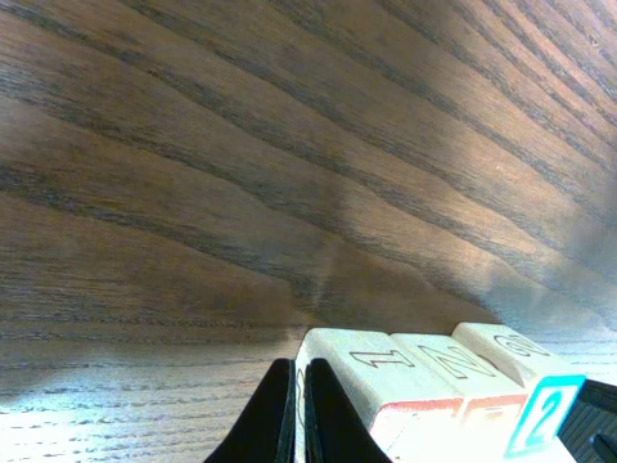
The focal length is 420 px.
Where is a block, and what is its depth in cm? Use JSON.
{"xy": [406, 403], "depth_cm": 8.9}
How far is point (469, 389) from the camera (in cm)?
10.4
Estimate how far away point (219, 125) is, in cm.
8.1
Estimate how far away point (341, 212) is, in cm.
10.2
